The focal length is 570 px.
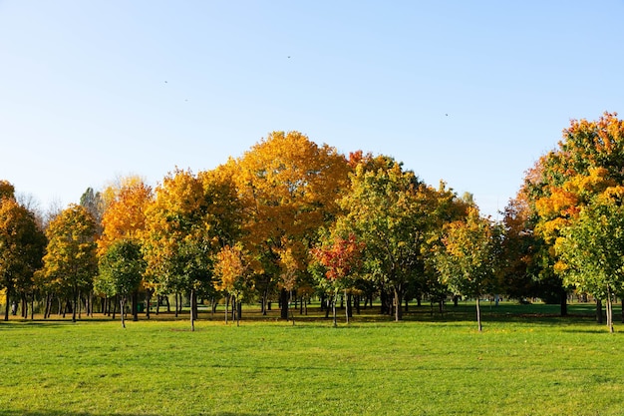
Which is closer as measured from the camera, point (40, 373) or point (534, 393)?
point (534, 393)

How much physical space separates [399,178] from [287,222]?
11.2m

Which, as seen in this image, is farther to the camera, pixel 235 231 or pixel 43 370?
pixel 235 231

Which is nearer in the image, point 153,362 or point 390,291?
point 153,362

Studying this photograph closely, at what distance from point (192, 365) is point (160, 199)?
29.9m

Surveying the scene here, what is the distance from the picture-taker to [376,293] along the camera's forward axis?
238 ft

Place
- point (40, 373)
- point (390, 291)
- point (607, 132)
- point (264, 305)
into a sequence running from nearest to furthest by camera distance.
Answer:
point (40, 373) < point (607, 132) < point (390, 291) < point (264, 305)

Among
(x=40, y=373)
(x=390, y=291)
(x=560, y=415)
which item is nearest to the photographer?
(x=560, y=415)

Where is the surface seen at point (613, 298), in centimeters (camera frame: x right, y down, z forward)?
(1874, 564, 3553)

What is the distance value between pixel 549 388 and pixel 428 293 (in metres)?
47.2

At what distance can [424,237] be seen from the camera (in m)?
50.6

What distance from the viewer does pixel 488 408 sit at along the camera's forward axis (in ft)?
45.4

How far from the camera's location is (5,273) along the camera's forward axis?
59.7 m

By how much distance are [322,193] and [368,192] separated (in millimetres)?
4739

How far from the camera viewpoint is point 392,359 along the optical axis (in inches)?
859

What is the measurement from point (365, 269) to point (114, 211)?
26.9 m

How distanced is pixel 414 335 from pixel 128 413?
68.0 ft

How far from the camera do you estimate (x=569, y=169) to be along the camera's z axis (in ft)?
148

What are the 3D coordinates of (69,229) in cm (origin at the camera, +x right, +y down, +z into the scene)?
(-2543, 230, 5988)

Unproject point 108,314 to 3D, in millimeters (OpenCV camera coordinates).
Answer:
(-26190, 13703, 73438)

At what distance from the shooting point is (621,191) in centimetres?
3922

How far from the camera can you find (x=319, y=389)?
1614 cm

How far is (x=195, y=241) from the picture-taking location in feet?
138
